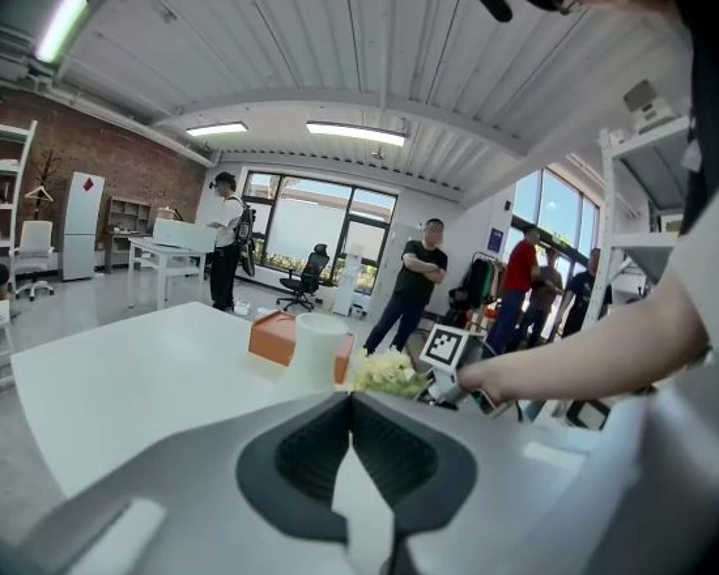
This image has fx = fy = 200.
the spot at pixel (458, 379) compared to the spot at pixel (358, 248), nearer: spot at pixel (458, 379)
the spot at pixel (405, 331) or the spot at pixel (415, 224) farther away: spot at pixel (415, 224)
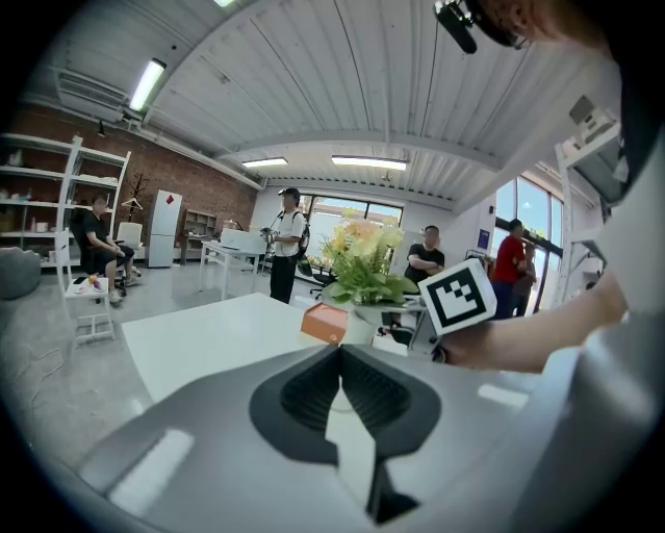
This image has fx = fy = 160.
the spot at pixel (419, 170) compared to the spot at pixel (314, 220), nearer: spot at pixel (419, 170)
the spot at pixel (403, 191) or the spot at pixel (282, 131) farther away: spot at pixel (403, 191)
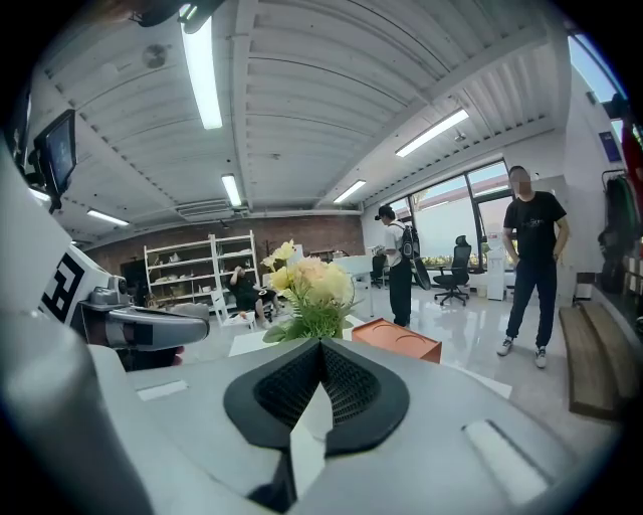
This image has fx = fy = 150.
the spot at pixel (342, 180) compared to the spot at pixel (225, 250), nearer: spot at pixel (342, 180)
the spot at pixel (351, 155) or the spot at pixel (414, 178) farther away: spot at pixel (414, 178)
